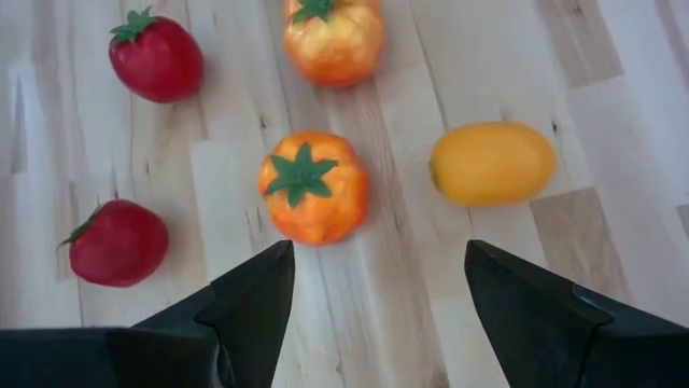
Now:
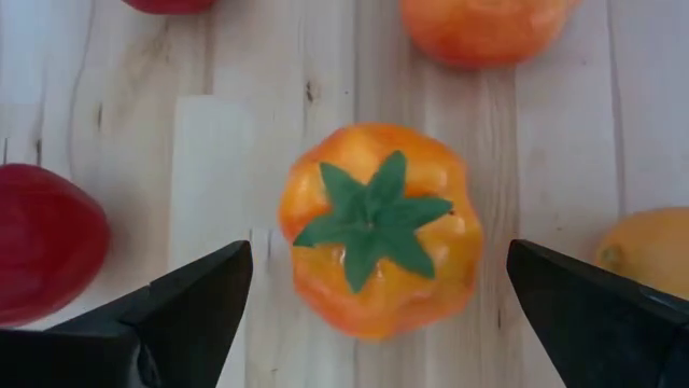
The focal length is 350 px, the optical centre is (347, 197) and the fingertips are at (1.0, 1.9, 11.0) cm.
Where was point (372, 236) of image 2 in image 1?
[300, 184]
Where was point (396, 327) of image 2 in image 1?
[325, 228]
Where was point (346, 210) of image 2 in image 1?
[286, 175]
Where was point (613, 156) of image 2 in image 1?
[438, 113]
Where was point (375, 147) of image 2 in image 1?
[295, 142]
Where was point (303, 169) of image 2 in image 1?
[265, 162]
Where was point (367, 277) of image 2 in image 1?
[298, 203]
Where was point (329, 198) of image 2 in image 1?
[278, 171]
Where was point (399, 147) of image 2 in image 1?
[307, 139]
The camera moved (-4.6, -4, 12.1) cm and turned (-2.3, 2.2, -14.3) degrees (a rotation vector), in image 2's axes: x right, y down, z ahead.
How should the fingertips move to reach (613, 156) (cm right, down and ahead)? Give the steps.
Match in image 1: (438, 113)
Lens distortion: small
Without the rotation = (438, 113) rotated by (2.3, -2.2, 14.3) degrees = (444, 123)
Shift in x = 444 − 613 = -169 px
Pixels from centre = 444 − 347 = 97 px
Depth = (focal length × move right − pixels from centre × move ahead) ÷ shift = (350 × (-4.6) − 97 × 12.1) ÷ (-169) = (-1610 − 1173.7) ÷ (-169) = -2783.7 ÷ (-169) = 16.5 cm
Right of the camera ≈ 12.7 cm
Down from the camera ≈ -2.0 cm
Offset = (right, down, depth) − fingertips = (12.7, -2.0, 16.5) − (1.0, 1.9, 11.0) = (11.7, -3.9, 5.5) cm
Between the fingers? no
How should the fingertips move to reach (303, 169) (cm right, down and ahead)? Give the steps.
Match in image 1: (265, 162)
Lens distortion: small
Without the rotation = (265, 162) rotated by (2.3, -2.2, 14.3) degrees = (263, 126)
Shift in y = 126 − 169 = -43 px
Pixels from centre = 126 − 197 = -71 px
Depth = (focal length × move down − pixels from centre × move ahead) ÷ shift = (350 × (-4) − (-71) × 12.1) ÷ (-43) = (-1400 − (-859.1)) ÷ (-43) = -540.9 ÷ (-43) = 12.6 cm
Right of the camera = (x − centre x) × depth ÷ focal length = (303 − 347) × 12.6 ÷ 350 = -1.6 cm
Down from the camera = (y − centre y) × depth ÷ focal length = (169 − 197) × 12.6 ÷ 350 = -1.0 cm
Offset = (right, down, depth) − fingertips = (-1.6, -1.0, 12.6) − (1.0, 1.9, 11.0) = (-2.6, -2.9, 1.6) cm
Between the fingers? no
